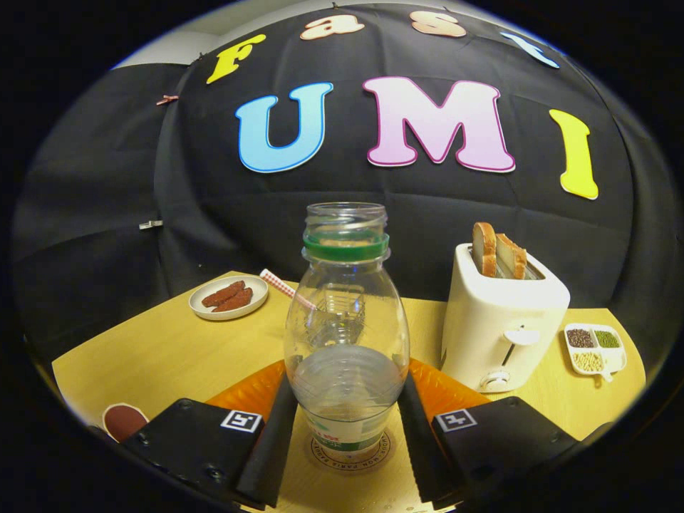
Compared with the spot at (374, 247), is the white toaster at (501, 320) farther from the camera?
yes
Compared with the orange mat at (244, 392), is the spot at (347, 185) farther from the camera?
yes
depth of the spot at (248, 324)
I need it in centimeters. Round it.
41 centimeters
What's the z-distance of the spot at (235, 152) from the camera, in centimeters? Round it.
60 centimeters
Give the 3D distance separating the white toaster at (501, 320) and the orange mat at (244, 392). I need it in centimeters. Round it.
21 centimeters
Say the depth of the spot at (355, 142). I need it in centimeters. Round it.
48 centimeters
